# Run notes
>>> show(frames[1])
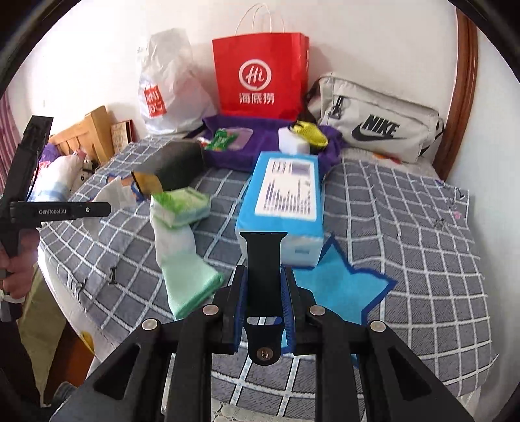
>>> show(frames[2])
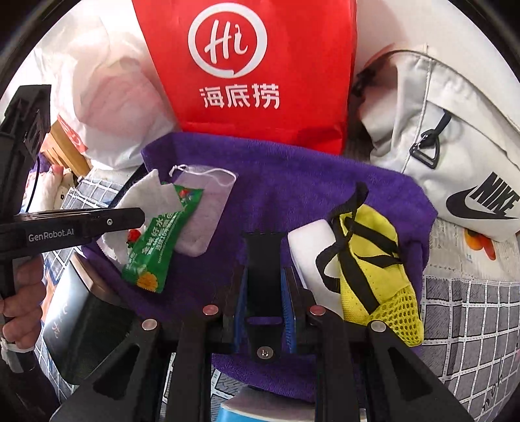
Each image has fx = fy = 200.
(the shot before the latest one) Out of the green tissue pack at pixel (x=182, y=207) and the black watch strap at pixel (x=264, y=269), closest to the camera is the black watch strap.
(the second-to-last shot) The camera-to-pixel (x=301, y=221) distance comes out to 20 cm.
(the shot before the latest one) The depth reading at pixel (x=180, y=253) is 21 cm.
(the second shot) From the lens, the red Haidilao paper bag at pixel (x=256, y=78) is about 16 cm away.
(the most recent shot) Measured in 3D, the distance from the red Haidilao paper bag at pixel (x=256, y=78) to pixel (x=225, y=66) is 4 cm.
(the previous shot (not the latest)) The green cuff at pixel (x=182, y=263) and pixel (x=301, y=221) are 14 cm apart.
